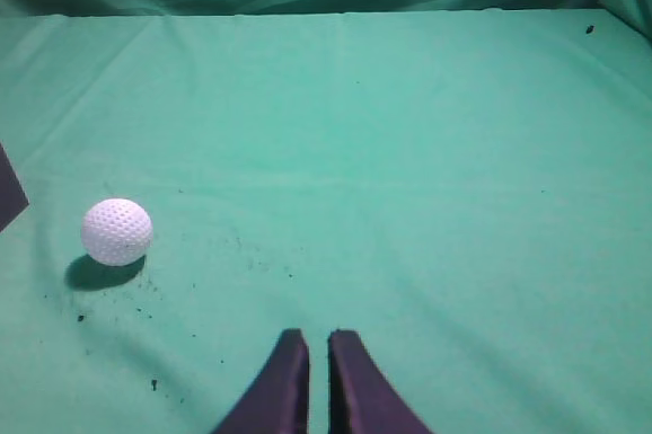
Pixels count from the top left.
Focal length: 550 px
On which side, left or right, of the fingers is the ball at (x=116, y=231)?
Left.
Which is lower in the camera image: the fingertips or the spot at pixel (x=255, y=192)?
The fingertips.
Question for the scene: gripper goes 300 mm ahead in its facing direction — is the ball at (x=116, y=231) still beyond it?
Nope.
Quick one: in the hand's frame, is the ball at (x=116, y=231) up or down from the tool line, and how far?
Down: 68 mm.
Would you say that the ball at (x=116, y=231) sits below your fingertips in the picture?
Nope.
